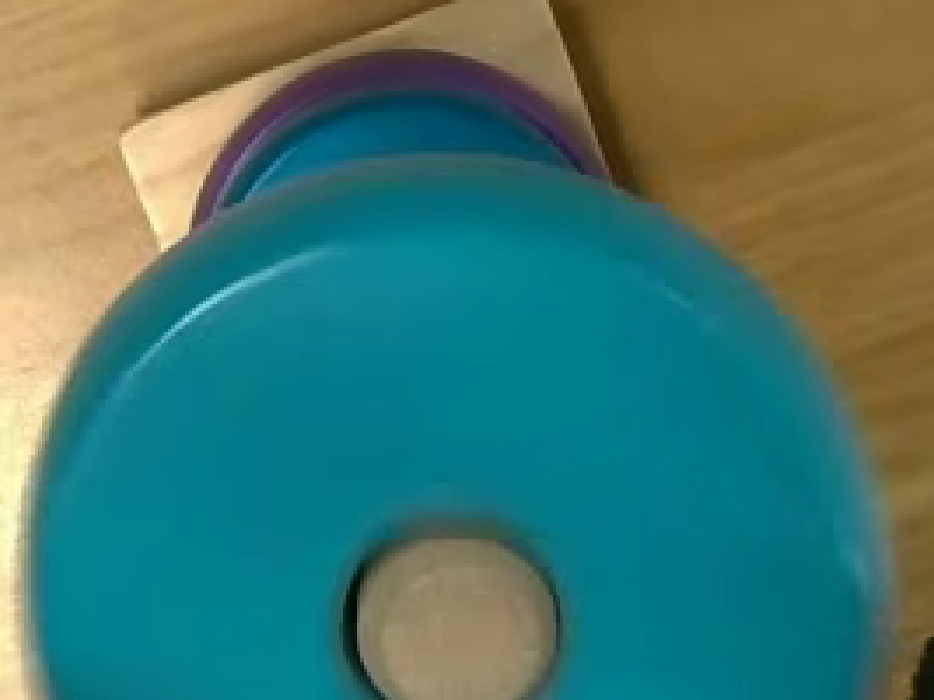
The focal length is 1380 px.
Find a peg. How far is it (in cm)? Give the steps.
Position in the image: (453, 628)
Endpoints: (358, 626), (554, 626)
Size in the image = 554 - 358 = 196 px
True size: about 1.4 cm
Distance from the camera = focal length * true size / size in the image = 1380 * 1.4 / 196 = 9.9 cm
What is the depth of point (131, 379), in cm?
10.1
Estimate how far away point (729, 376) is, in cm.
10.1
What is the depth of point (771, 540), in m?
0.102
